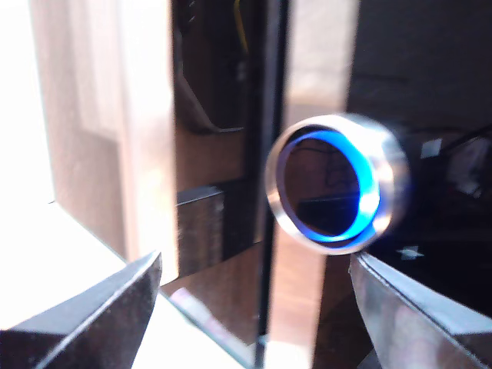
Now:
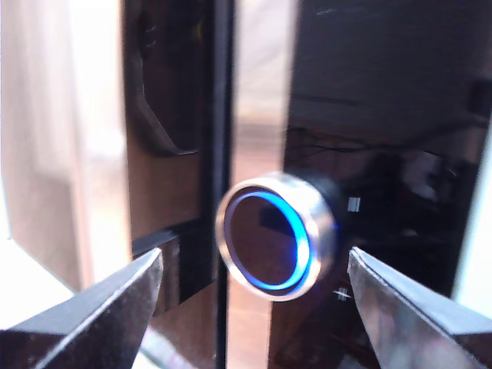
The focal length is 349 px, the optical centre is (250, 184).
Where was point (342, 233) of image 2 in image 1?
[414, 180]
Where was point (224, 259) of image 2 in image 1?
[274, 209]
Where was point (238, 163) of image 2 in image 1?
[293, 106]
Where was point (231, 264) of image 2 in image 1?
[281, 214]
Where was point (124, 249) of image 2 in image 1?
[169, 198]
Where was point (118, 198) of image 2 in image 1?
[163, 143]
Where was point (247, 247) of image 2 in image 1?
[301, 196]
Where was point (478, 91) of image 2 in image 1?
out of view
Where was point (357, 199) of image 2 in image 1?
[438, 140]
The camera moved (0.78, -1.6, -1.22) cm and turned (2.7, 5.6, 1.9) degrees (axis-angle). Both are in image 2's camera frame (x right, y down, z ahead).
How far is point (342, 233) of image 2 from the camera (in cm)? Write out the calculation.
In image 1: (414, 180)
Lens distortion: small
Corrected for the turn = (414, 180) rotated by (-2.7, -5.6, -1.9) degrees = (374, 192)
Shift in y = 192 - 233 = -41 px
Pixels from centre = 192 - 184 = 8 px
Depth = (focal length * move down - pixels from centre * move ahead) / shift = (349 * (-1.6) - 8 * (-1.22)) / (-41) = (-558.4 - (-9.76)) / (-41) = -548.64 / (-41) = 13.4 cm
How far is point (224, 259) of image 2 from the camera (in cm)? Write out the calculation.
In image 1: (274, 209)
Lens distortion: small
Corrected for the turn = (274, 209) rotated by (-2.7, -5.6, -1.9) degrees = (241, 225)
Shift in y = 225 - 259 = -34 px
Pixels from centre = 225 - 184 = 41 px
Depth = (focal length * move down - pixels from centre * move ahead) / shift = (349 * (-1.6) - 41 * (-1.22)) / (-34) = (-558.4 - (-50.02)) / (-34) = -508.38 / (-34) = 15.0 cm
